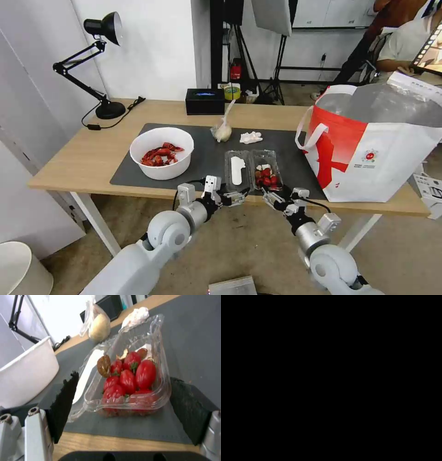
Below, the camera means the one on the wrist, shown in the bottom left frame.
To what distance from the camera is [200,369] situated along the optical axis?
0.14 meters

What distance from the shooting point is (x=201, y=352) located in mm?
161

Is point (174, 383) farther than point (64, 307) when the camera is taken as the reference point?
No

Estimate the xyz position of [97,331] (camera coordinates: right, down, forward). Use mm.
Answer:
(-47, -118, 393)

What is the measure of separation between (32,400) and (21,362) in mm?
93

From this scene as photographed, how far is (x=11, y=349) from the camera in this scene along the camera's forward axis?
1062 millimetres

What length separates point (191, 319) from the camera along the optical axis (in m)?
0.23

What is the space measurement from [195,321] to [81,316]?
1.856 feet

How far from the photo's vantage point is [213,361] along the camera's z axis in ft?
0.47

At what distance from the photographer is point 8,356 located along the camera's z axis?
102.7cm

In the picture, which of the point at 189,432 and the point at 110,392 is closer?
the point at 189,432

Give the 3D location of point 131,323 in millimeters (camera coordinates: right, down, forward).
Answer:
(65, -126, 355)

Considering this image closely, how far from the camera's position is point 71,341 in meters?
0.79

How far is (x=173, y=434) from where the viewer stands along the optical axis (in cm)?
10.9

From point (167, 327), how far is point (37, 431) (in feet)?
0.94

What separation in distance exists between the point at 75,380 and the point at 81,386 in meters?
0.12

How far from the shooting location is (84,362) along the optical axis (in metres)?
0.34

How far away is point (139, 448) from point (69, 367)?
13.40 inches

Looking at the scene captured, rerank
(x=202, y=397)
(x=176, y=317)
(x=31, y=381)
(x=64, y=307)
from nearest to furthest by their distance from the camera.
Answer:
(x=202, y=397) < (x=176, y=317) < (x=31, y=381) < (x=64, y=307)

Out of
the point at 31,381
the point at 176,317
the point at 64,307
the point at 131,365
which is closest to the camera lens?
the point at 131,365

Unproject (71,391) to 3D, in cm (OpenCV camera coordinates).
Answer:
(-4.1, 1.1, 11.5)

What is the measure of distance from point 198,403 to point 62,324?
1.01 meters

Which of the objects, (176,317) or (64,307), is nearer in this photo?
(176,317)
